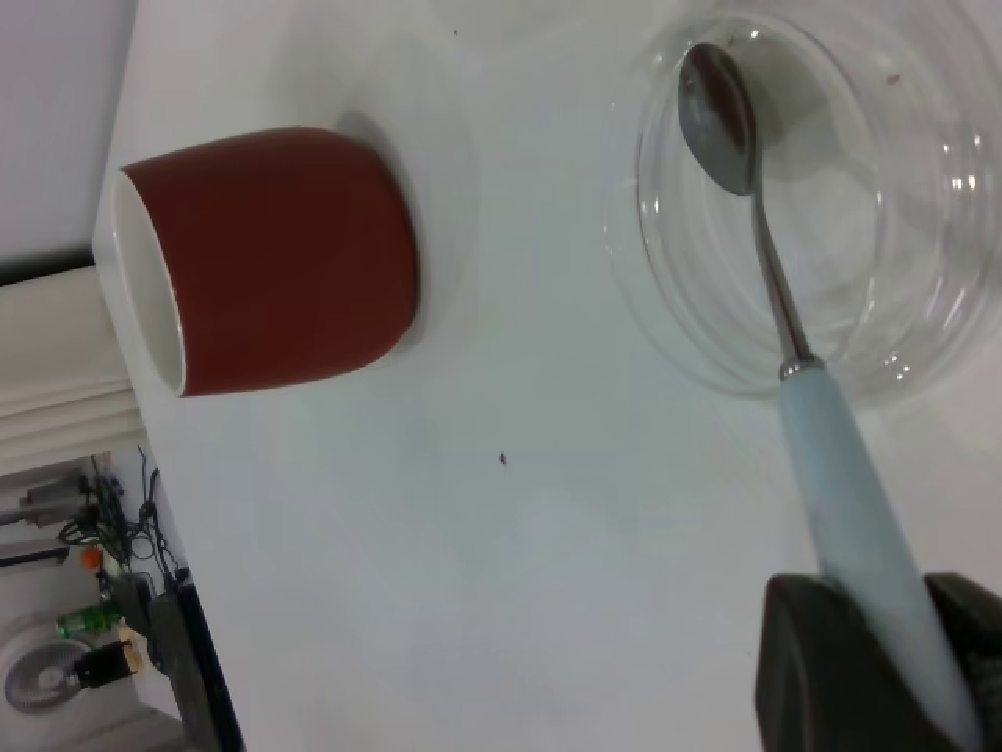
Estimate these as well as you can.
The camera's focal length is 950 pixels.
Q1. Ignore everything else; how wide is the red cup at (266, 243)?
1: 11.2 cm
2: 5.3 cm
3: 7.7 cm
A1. 1

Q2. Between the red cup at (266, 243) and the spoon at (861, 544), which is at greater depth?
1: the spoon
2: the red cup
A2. 2

